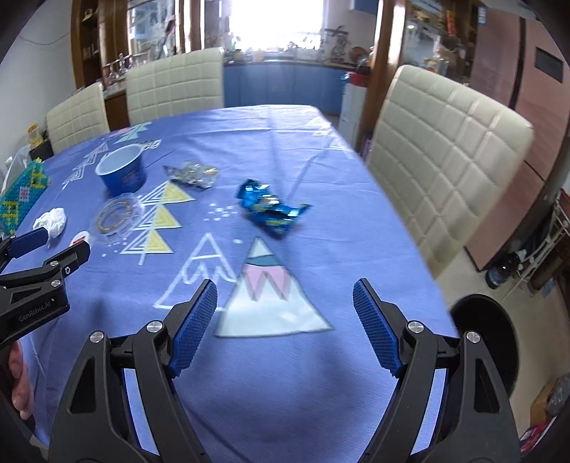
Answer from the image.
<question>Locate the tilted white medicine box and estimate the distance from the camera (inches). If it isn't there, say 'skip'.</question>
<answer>skip</answer>
<question>How far from the camera would you say the blue snack wrapper is? If it isn't there, say 'skip'.</question>
<answer>Close to 8.4 inches.</answer>
<question>Can you tell how far the cup is from the camera? If it isn't there, say 'skip'.</question>
<answer>Approximately 9.3 inches.</answer>
